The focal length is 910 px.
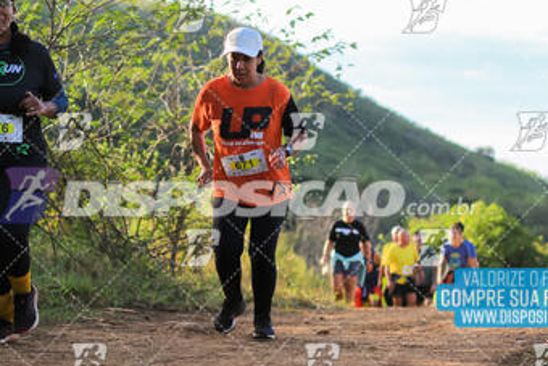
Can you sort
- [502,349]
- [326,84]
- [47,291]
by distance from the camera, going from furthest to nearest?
[326,84], [47,291], [502,349]

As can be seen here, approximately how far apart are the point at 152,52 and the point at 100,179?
1.52 meters

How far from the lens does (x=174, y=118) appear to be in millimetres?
10639

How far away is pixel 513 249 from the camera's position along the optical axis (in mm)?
26199

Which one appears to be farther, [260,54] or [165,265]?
[165,265]

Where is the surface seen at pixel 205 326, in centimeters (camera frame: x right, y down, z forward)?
(-57, 119, 761)

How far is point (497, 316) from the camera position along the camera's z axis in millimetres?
7423

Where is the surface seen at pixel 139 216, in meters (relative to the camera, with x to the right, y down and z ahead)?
(-1.50, 0.38, 10.11)

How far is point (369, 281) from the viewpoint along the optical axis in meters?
14.3

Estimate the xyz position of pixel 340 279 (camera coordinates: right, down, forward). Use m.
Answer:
(0.97, 1.40, 13.42)

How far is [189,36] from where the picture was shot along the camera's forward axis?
10863 mm

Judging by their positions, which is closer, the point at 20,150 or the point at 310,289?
the point at 20,150

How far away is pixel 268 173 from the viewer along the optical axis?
20.9 ft

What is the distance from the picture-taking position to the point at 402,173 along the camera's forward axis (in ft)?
183

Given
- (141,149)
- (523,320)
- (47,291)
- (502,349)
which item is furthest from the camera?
(141,149)

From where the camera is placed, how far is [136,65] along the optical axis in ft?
31.3

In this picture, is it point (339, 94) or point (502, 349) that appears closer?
point (502, 349)

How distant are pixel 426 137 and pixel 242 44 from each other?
56.2 metres

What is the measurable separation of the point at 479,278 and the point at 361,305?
466cm

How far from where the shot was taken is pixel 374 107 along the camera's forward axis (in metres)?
58.7

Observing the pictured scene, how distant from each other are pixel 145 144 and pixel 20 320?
4.80 metres

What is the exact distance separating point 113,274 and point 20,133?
12.6 feet

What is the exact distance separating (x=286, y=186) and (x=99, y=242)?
3.85 meters
